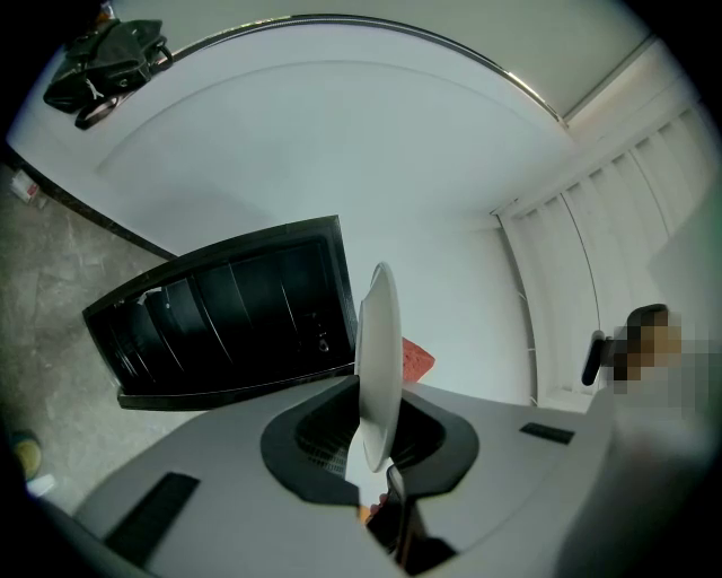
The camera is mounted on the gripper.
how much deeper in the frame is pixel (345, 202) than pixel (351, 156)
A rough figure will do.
approximately 281 mm
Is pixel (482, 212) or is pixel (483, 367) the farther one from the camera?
pixel (482, 212)
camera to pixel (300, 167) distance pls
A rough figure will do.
approximately 554 mm
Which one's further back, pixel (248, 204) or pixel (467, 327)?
pixel (467, 327)
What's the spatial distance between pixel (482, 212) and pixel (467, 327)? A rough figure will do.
approximately 1081 mm
